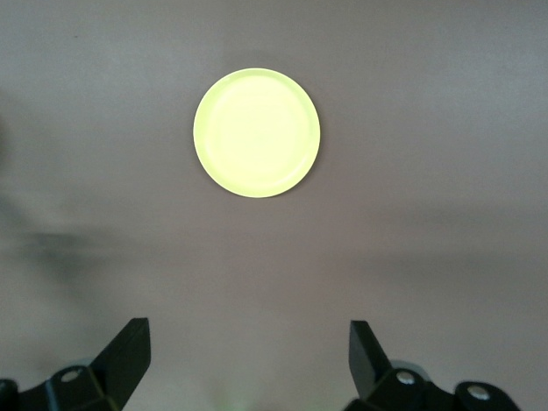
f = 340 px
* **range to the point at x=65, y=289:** 589 mm.
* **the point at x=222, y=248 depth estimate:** 552 mm.
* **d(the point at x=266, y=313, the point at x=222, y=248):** 133 mm.
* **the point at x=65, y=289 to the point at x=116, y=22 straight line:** 446 mm.
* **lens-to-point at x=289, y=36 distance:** 477 mm.
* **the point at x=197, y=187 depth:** 534 mm.
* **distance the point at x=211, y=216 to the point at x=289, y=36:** 292 mm.
